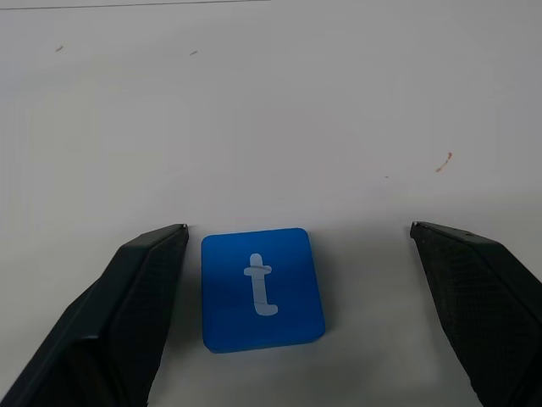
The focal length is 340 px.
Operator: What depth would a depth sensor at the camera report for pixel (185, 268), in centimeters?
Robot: 10.4
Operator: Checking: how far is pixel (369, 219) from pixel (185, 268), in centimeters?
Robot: 6.1
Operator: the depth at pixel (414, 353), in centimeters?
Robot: 9.0
